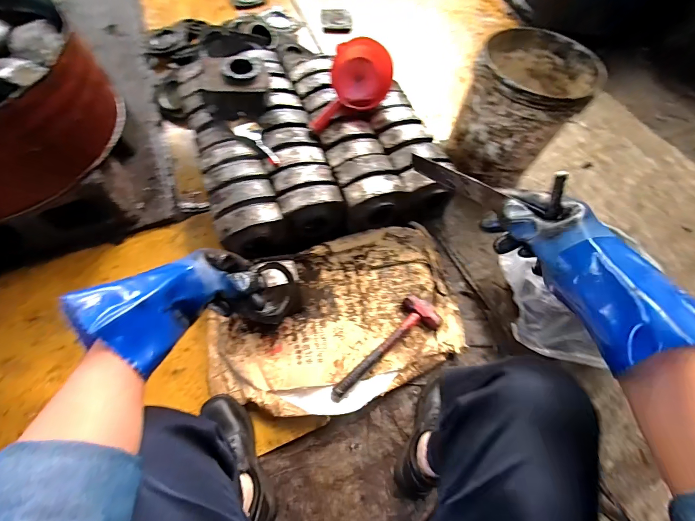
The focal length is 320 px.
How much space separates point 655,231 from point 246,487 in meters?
1.249

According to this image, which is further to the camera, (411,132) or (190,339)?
(411,132)

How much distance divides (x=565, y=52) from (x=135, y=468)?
46.55 inches

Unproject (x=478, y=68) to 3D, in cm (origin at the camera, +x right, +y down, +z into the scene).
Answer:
(31.5, -46.1, 77.2)

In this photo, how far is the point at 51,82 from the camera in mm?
603

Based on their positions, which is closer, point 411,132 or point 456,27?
point 411,132

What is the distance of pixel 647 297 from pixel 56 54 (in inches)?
39.38

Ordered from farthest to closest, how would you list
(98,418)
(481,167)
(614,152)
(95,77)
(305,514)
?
(614,152), (481,167), (95,77), (305,514), (98,418)

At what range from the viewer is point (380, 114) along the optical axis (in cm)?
91.2

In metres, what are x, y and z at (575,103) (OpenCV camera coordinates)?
(0.521, -0.359, 0.735)

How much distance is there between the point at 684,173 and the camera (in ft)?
3.338

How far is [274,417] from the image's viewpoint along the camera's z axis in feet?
2.298

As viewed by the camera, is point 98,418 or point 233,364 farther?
point 233,364

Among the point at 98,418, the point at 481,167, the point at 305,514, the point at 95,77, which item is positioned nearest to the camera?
the point at 98,418

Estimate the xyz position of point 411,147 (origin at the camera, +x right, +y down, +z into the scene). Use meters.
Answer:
(0.173, -0.308, 0.872)

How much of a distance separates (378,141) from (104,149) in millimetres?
672

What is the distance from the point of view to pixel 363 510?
0.659 m

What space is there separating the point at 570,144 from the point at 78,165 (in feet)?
4.634

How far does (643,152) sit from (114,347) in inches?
59.44

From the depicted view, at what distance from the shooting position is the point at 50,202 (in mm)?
763

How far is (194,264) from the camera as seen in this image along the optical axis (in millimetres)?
377

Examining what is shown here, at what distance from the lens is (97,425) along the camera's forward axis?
26.8 centimetres

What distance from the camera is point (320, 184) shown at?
2.699 ft
